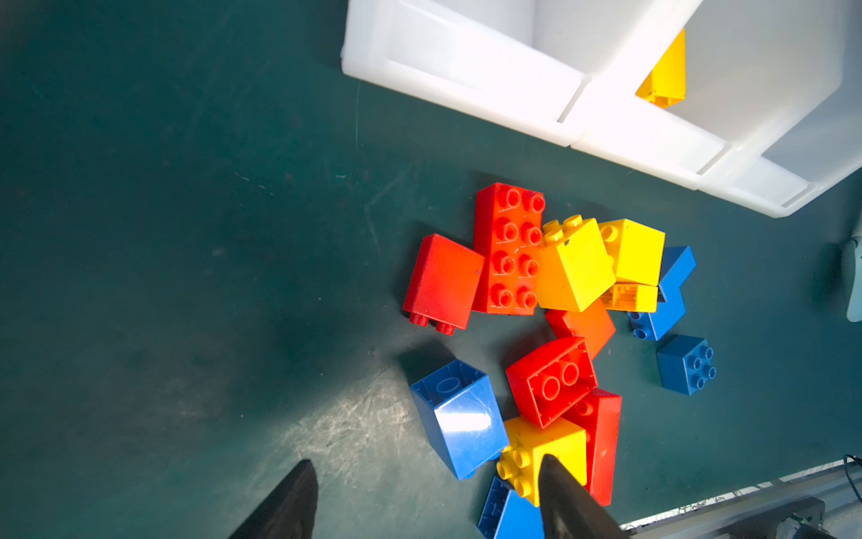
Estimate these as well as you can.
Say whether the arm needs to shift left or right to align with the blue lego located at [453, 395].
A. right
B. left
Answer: A
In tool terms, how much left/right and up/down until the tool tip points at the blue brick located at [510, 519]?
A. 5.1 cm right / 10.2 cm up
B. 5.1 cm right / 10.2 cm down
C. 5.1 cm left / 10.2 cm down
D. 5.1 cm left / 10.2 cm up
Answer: B
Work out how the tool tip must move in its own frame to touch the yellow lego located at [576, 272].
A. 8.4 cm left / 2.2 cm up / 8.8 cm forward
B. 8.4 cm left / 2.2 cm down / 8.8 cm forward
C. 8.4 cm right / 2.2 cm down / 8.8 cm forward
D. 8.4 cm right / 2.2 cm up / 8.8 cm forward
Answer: D
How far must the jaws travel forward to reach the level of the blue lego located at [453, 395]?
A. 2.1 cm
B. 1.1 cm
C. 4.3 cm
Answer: C
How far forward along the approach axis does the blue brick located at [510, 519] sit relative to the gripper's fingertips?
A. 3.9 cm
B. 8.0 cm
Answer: A
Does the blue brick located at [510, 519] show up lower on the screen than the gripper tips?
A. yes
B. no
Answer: A
